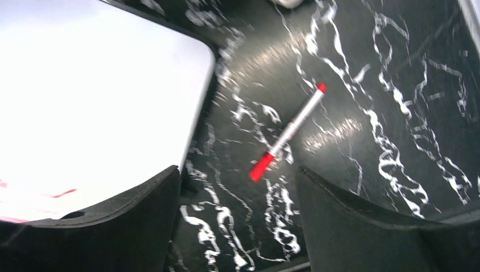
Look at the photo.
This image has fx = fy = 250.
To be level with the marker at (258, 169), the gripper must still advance 9 cm.
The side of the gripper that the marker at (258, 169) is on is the right.
